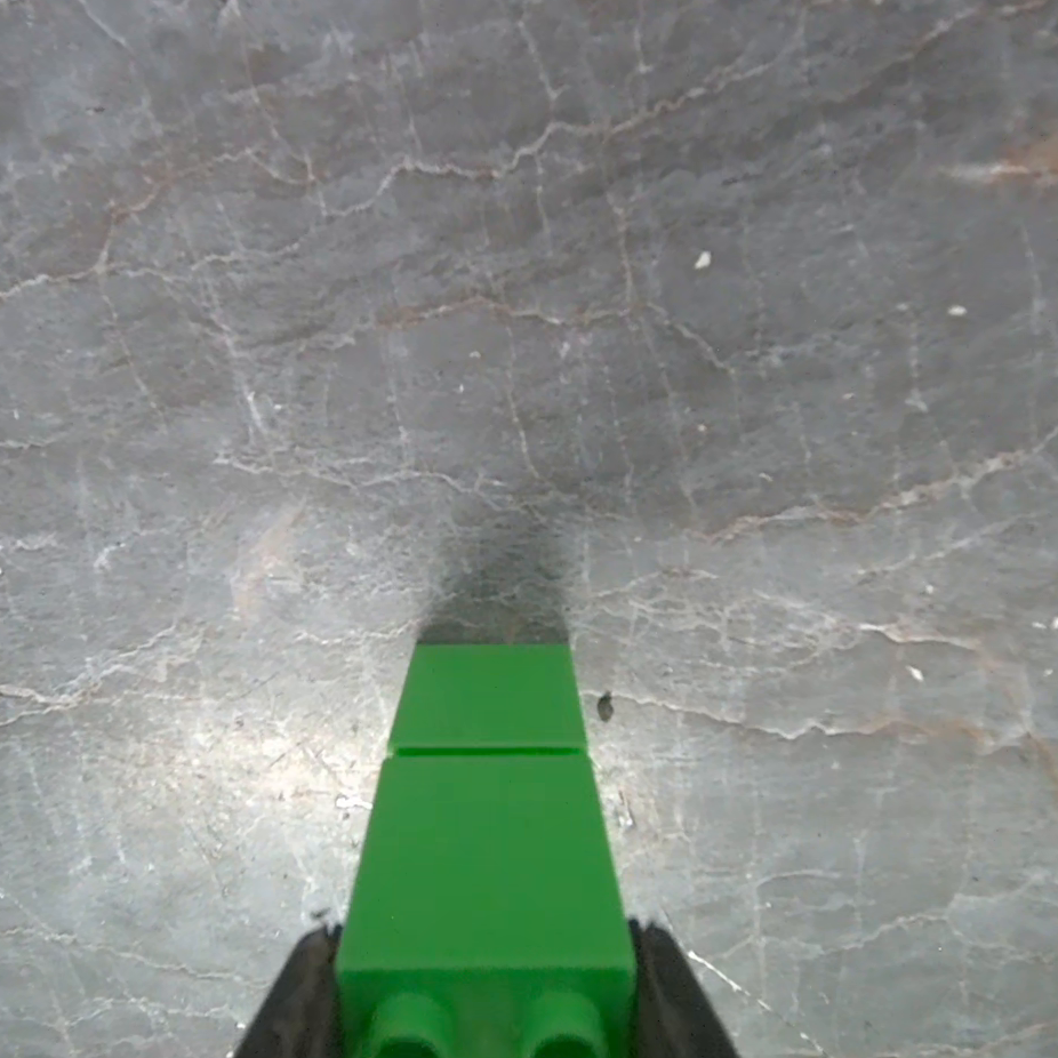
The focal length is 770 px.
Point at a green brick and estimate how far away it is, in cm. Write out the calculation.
Position in the image: (489, 967)
Opposite edges: (344, 931), (627, 931)
Span in the image = 627 - 344 = 283 px
True span ≈ 3.2 cm
Depth = focal length * true span / span in the image = 770 * 3.2 / 283 = 8.7 cm
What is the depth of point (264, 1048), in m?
0.073
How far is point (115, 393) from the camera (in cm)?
14.6
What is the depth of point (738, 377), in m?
0.142
